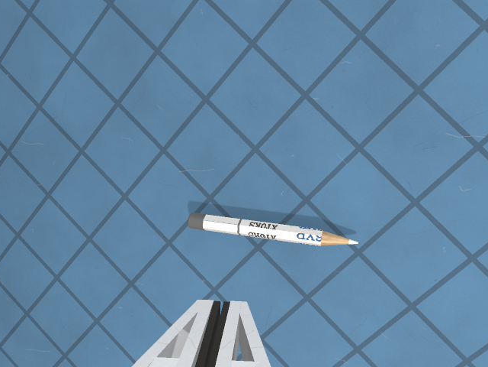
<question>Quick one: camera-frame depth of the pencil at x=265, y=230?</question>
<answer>234 mm, roughly.</answer>
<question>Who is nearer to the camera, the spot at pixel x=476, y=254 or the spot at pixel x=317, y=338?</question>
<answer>Looks like the spot at pixel x=476, y=254.</answer>
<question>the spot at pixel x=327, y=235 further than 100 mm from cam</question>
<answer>yes</answer>
